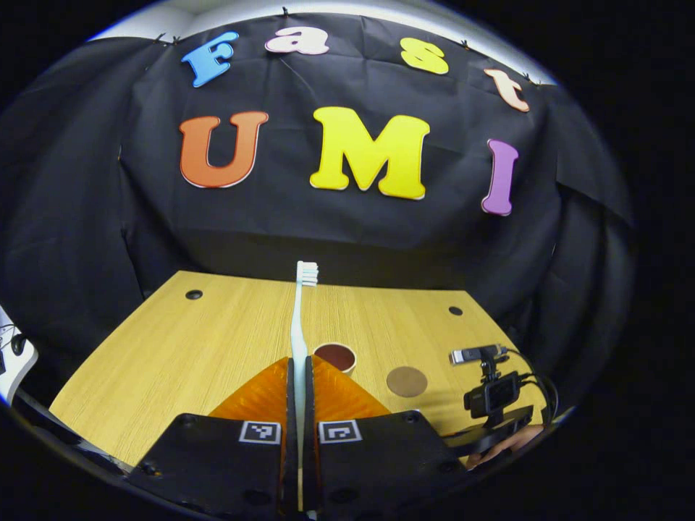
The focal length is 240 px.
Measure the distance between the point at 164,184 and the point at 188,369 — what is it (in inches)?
23.84

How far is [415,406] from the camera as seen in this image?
1.059 ft

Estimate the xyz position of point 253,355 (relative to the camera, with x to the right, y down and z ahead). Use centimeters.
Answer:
(-17.5, 21.1, 38.5)

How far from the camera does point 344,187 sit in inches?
24.28

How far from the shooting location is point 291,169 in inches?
23.04

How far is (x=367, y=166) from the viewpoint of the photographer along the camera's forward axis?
0.597 metres

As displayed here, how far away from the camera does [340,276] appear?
27.84 inches

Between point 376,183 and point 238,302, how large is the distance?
20.79 inches

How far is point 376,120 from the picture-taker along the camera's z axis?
0.550 m

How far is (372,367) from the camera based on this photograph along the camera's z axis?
411 mm

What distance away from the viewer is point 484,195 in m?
0.651

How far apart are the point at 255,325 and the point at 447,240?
0.624 m

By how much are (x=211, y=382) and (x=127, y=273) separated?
603 millimetres

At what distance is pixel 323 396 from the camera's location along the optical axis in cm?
8.9

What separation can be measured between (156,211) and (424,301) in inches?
35.63

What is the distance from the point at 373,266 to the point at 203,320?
0.506m

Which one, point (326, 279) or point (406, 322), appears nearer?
point (406, 322)

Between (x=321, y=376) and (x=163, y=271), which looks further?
(x=163, y=271)

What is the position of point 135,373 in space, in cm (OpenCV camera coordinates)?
(-37.1, 24.0, 23.5)

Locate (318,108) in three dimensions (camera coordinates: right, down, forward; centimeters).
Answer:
(-5.3, -49.2, 52.3)
